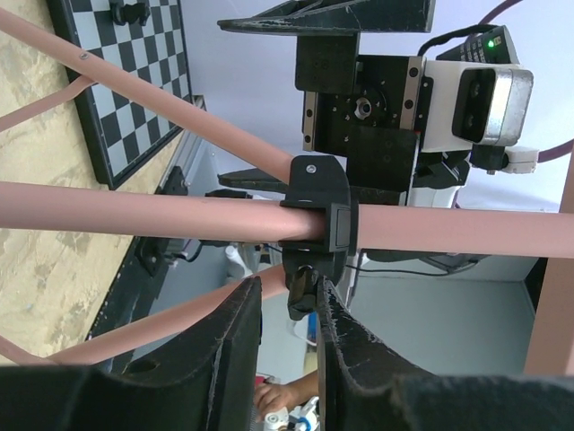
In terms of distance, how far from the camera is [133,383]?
0.038 metres

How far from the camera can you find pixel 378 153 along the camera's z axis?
0.866ft

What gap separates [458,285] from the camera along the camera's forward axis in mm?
3227

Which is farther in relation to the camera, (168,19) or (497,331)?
(497,331)

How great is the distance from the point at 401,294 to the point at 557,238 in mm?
3197

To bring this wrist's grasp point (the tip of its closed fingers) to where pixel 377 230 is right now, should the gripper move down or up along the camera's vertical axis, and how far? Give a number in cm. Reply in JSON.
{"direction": "up", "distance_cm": 1.9}

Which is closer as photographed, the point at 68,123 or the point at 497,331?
the point at 68,123

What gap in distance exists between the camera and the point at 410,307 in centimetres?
307.4

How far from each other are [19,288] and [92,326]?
0.444 feet

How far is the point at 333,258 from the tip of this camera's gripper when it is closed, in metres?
0.023

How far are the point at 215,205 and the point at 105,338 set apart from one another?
0.113 metres

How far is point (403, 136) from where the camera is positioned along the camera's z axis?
9.91 inches

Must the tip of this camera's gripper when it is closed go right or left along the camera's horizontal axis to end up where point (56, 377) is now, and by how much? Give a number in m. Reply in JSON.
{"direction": "left", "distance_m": 0.019}

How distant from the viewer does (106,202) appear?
0.147 m

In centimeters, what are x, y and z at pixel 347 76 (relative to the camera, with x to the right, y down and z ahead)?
(4.2, -9.5, 26.4)

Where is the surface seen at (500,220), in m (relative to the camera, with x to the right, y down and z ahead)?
(0.089, 0.002, 0.156)

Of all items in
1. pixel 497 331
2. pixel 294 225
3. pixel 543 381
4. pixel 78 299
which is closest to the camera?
pixel 543 381

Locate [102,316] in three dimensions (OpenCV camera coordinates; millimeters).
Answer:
(-236, 130, 502)

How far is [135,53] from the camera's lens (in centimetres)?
51.1

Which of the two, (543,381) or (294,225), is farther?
(294,225)

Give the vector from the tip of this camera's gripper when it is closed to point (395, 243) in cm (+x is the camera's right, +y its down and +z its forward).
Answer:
(4.7, -1.4, 1.3)

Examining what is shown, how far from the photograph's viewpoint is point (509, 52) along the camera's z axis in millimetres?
264

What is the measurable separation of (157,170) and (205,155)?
233 millimetres

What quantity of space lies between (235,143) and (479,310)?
3382mm

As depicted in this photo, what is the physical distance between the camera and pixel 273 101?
805 mm

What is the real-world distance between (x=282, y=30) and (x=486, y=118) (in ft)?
0.413

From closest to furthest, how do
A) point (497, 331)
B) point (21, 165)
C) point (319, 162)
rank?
1. point (319, 162)
2. point (21, 165)
3. point (497, 331)
